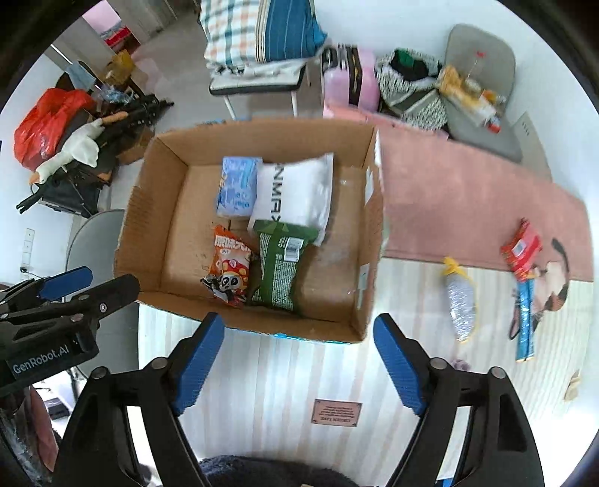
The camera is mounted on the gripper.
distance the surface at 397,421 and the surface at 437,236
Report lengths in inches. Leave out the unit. 12.0
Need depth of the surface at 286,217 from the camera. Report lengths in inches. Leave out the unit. 11.2
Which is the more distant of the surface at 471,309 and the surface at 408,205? surface at 408,205
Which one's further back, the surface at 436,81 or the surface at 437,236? surface at 436,81
